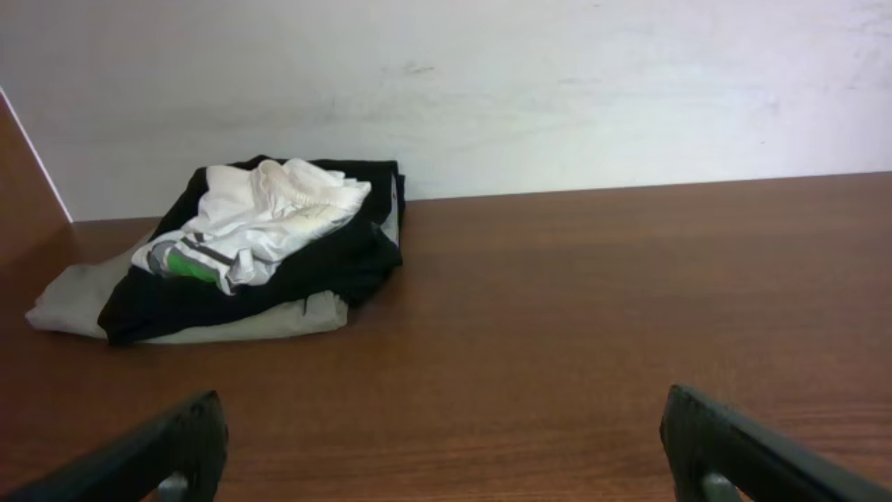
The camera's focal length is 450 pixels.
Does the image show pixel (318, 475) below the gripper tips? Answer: yes
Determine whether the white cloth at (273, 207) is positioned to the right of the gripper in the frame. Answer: no
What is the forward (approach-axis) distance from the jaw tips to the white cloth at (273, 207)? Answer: 0.368 meters
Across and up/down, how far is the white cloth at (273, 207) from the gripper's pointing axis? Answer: 0.179 meters left; 0.091 meters down
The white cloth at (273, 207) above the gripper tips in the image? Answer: yes
